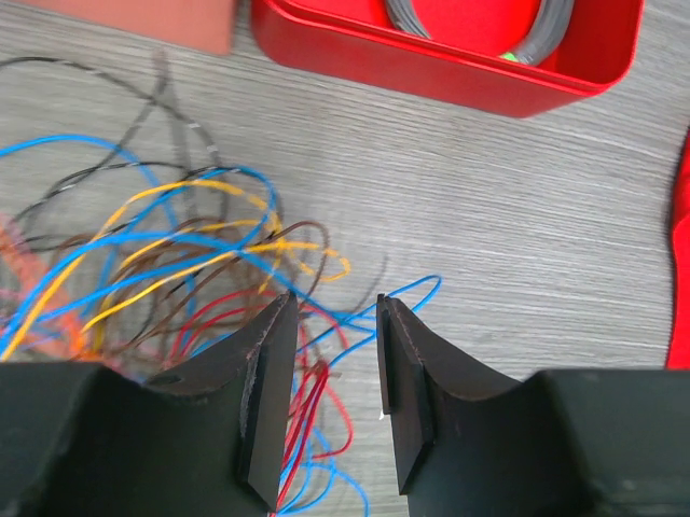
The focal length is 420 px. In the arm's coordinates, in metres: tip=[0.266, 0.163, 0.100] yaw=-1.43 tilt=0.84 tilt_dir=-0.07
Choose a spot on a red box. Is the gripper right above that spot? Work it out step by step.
Red box: at (348, 40)
Going straight down, the gripper lands at: (305, 281)
Gap right in the image ≈ 0.011 m
Gap up in the image ≈ 0.109 m
Image right, in the arm's axes = (cos(yaw), sin(yaw)) = (cos(-1.43), sin(-1.43)) = (0.140, -0.990)
Image up, in the arm's axes = (-sin(yaw), cos(yaw)) = (0.990, 0.140)
Move = gap right × image right + gap up × image up = 0.011 × (0.140, -0.990) + 0.109 × (0.990, 0.140) = (0.109, 0.004) m
Goal = tip + move = (0.266, 0.163) + (0.109, 0.004) = (0.375, 0.167) m
Length of the move = √(0.109² + 0.004²) = 0.109 m
Lined up (within 0.02 m)? 0.109 ≥ 0.02, so no
